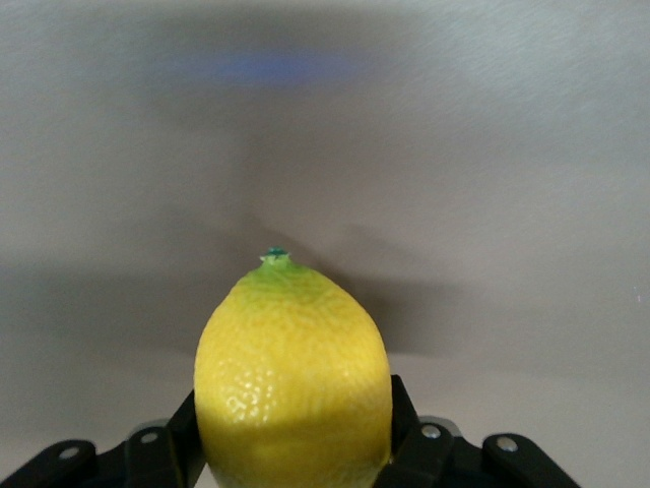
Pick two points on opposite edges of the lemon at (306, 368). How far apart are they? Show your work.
True size ≈ 6.0 cm
Opposite edges: (195, 368), (388, 368)
Size in the image = 388 − 195 = 193 px
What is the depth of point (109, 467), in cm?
10.5
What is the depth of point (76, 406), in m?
0.199
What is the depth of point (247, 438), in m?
0.104
